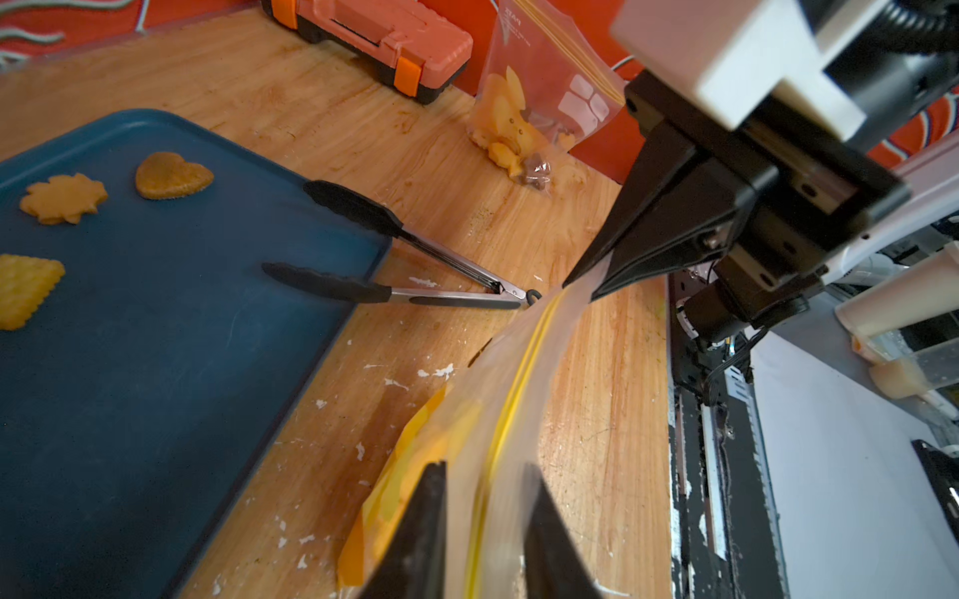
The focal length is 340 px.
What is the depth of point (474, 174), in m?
0.467
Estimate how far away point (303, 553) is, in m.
0.205
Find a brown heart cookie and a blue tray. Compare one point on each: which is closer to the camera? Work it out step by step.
Brown heart cookie: at (171, 177), depth ≈ 28.8 cm
Blue tray: at (161, 363), depth ≈ 22.6 cm
Comparison: 22.6 < 28.8
Answer: blue tray
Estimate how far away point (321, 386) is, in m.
0.257
